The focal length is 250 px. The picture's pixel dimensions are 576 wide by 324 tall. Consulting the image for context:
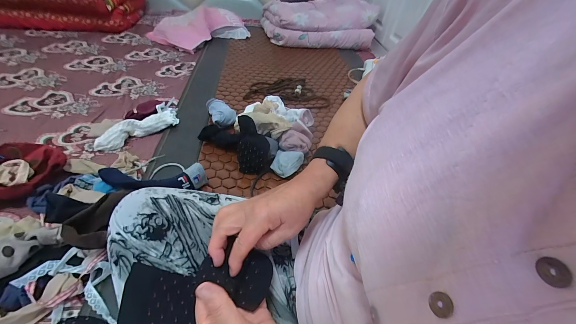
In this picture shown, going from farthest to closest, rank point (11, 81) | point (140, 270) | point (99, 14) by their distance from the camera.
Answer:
point (99, 14) > point (11, 81) > point (140, 270)

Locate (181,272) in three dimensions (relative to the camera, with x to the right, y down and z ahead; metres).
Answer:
(-0.141, 0.146, 0.327)

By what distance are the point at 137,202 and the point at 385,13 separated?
54.53 inches

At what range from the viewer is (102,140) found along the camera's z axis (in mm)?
628

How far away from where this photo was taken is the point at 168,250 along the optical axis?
329 millimetres

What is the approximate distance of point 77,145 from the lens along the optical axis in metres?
0.65

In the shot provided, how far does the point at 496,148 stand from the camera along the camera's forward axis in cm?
13.4

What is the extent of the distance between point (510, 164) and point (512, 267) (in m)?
0.05

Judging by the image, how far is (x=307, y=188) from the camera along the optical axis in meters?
0.32

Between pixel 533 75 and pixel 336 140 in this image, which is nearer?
pixel 533 75

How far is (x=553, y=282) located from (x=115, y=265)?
1.374ft

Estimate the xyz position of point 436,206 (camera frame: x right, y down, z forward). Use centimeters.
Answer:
(9.0, 2.7, 14.9)

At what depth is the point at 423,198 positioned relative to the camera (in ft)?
0.51

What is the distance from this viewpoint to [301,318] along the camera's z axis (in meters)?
0.30

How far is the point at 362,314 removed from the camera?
0.670 ft

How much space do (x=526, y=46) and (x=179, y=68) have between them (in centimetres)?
112.2

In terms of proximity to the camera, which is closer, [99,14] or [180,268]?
[180,268]

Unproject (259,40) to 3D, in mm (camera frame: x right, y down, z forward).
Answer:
(-153, -662, 1339)

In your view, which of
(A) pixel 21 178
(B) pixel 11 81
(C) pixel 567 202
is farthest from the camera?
(B) pixel 11 81

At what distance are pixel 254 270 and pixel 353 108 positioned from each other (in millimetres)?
273

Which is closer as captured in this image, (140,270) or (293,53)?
(140,270)

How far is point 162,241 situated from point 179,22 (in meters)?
1.23

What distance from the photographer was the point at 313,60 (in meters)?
1.18
